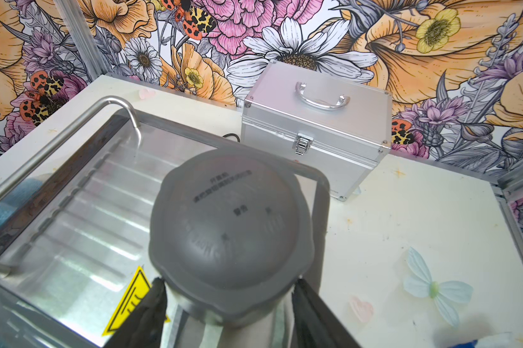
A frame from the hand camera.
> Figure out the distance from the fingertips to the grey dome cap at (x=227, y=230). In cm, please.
2.7 cm
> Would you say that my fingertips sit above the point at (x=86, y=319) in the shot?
yes
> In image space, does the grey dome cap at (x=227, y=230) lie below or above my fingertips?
above
